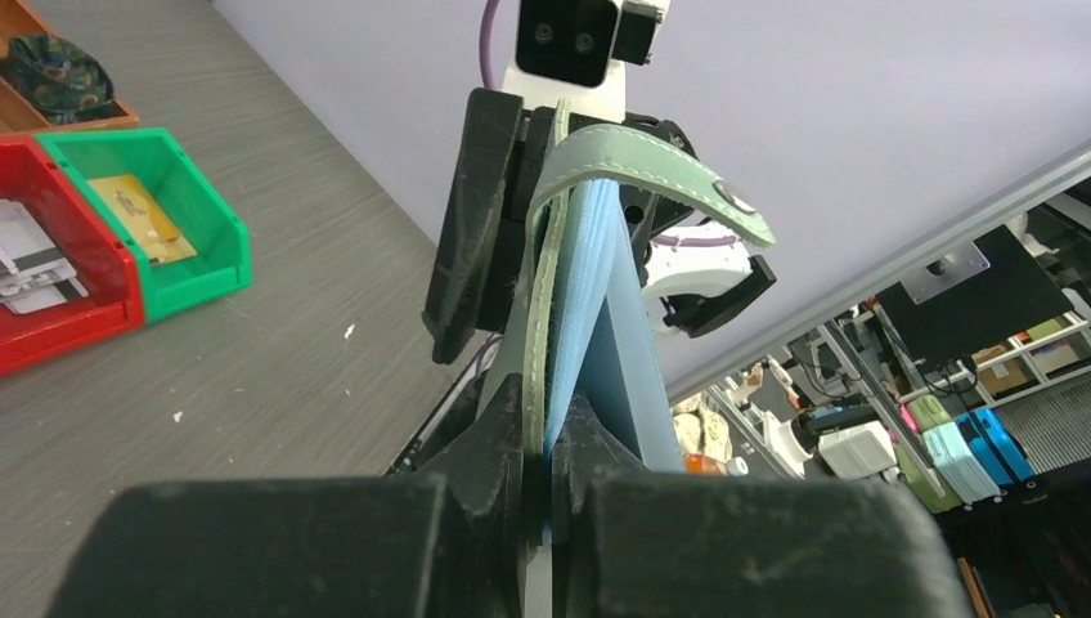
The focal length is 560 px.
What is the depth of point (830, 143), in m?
0.747
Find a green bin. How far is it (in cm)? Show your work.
Position in the image: (142, 153)
Edges: (110, 131), (211, 299)
Span in the image = √((211 − 110)² + (299 − 131)²) = 196 px
Actual span ≈ 18.6 cm
Depth = focal length × actual span ÷ span in the image = 560 × 18.6 ÷ 196 = 53.1 cm
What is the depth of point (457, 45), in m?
0.824
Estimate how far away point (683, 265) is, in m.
0.468
